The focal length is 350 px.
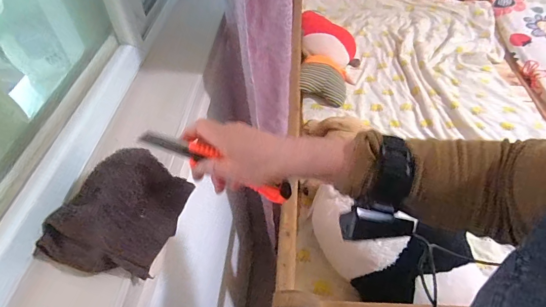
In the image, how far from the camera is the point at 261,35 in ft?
1.991

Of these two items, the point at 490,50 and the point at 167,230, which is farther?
the point at 490,50

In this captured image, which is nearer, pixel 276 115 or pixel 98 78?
pixel 98 78

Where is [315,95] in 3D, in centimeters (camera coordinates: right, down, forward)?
(16.4, -22.3, 136.0)

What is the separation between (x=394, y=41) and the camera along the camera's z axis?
5.363ft

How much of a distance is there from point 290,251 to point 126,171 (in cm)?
44.0

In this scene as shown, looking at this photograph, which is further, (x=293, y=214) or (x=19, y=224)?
(x=293, y=214)

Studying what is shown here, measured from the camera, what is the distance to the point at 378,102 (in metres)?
1.366

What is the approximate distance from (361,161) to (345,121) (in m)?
0.819

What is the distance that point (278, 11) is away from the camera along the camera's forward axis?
57.5 cm

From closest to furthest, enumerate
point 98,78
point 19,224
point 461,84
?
point 19,224 < point 98,78 < point 461,84

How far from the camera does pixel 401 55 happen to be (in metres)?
1.564

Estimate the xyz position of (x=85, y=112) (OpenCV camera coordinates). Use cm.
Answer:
(-29.6, -6.4, 56.1)

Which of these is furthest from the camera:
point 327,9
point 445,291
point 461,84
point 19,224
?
point 327,9

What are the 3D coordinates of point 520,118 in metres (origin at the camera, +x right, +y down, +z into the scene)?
(0.891, -0.127, 1.275)

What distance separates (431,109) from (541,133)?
0.375 m

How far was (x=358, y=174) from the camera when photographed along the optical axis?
13.37 inches

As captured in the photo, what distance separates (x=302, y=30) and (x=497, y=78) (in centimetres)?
81.2

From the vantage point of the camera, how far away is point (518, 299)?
0.207 m

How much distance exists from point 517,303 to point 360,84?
1328 mm

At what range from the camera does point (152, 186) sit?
414mm

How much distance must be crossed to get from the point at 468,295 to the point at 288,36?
23.89 inches

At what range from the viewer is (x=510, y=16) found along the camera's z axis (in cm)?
162.1
